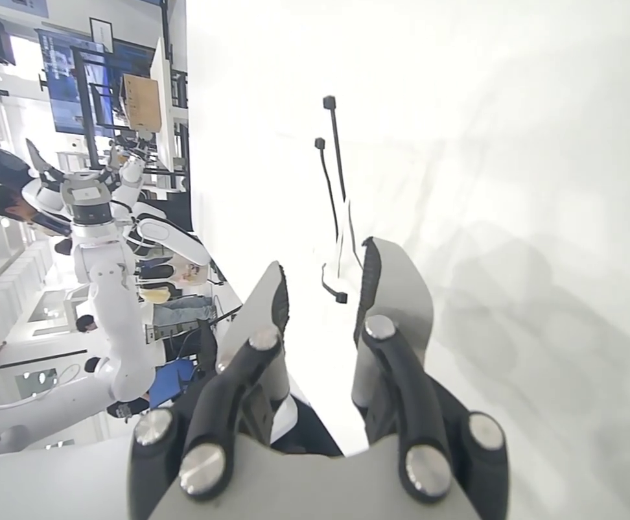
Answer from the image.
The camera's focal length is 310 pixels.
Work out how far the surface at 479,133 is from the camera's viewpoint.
approximately 12.0 cm
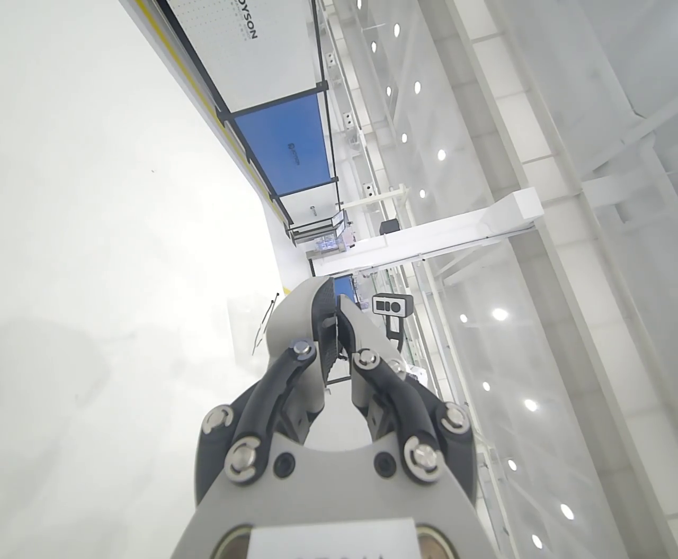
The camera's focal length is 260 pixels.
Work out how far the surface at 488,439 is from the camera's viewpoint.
approximately 395.6 cm
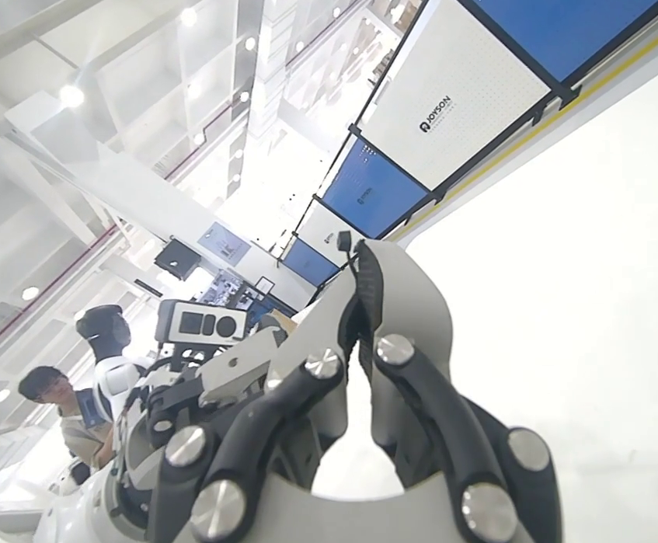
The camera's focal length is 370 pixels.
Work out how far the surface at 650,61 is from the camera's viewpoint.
approximately 144.4 cm
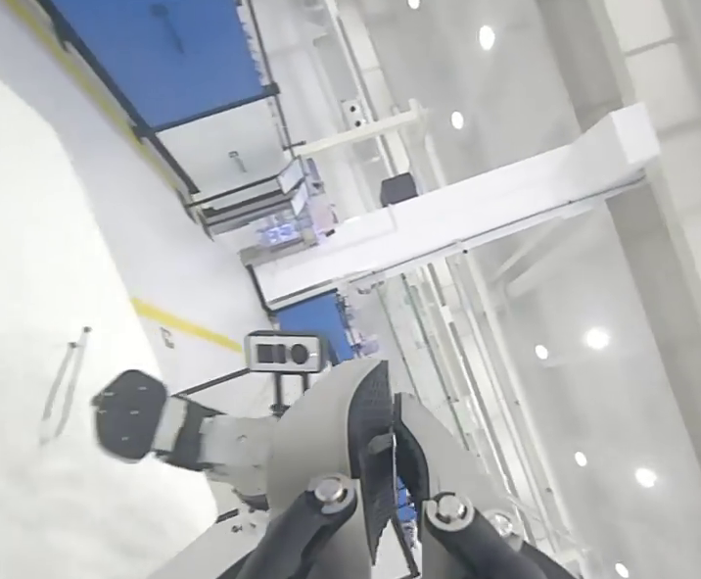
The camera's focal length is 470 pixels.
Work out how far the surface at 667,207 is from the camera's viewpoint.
approximately 241.8 cm
